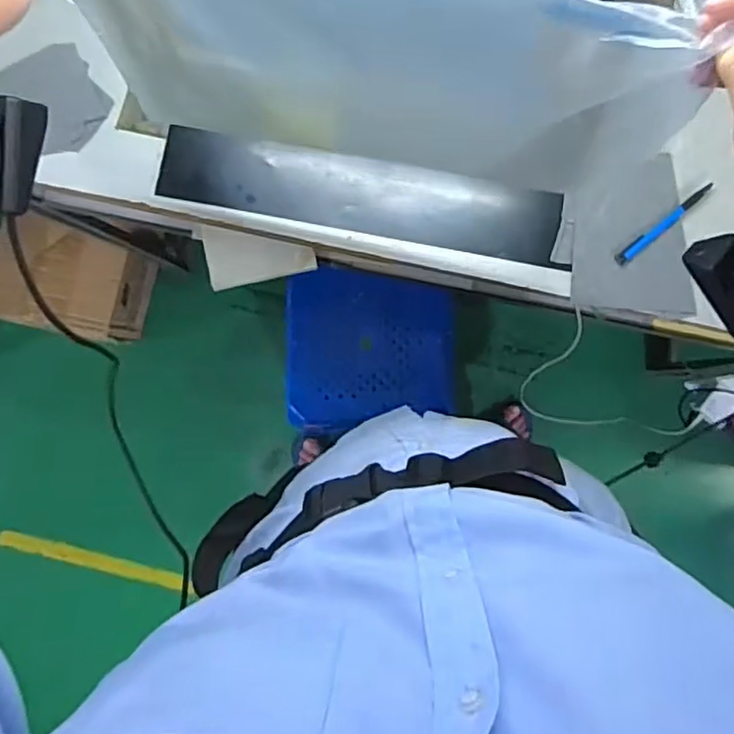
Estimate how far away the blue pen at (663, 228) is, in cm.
72.0
